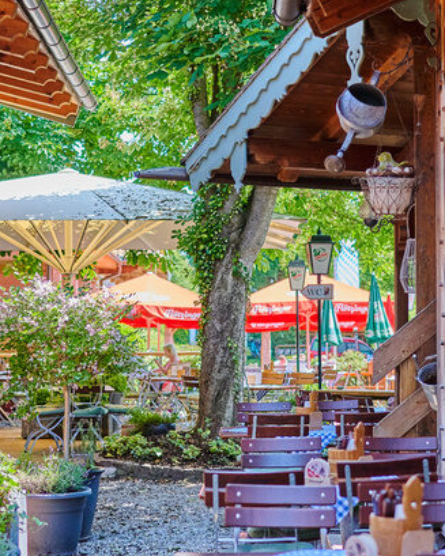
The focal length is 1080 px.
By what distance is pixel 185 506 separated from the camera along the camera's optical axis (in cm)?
1017

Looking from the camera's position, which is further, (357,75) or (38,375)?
(38,375)

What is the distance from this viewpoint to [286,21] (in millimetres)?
6538

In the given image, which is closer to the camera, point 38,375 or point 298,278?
point 38,375

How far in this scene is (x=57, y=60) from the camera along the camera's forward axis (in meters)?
7.00

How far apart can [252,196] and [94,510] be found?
528cm

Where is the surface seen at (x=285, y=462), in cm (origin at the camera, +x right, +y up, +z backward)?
(39, -115, -668)

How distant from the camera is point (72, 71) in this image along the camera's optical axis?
24.2ft

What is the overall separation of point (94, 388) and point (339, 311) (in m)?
10.9

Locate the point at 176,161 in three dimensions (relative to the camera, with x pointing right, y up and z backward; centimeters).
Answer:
(-80, 204, -1892)

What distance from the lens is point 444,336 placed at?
6.59m

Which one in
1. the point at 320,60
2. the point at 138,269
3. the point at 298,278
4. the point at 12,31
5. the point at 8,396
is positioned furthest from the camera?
the point at 138,269

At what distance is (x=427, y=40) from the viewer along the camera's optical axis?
786 cm

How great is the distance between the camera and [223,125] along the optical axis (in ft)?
31.9

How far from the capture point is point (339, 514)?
17.8 ft

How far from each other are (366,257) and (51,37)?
17106 millimetres

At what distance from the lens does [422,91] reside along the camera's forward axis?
800 cm

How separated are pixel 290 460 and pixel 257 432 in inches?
91.2

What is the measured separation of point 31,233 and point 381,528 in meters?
10.4

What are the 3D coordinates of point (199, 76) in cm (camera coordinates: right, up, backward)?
(-27, 242, -1306)

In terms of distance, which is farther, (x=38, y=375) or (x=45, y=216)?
(x=45, y=216)

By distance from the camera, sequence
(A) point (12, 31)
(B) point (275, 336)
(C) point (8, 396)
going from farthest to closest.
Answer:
(B) point (275, 336), (C) point (8, 396), (A) point (12, 31)

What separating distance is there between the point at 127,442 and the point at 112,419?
243 cm
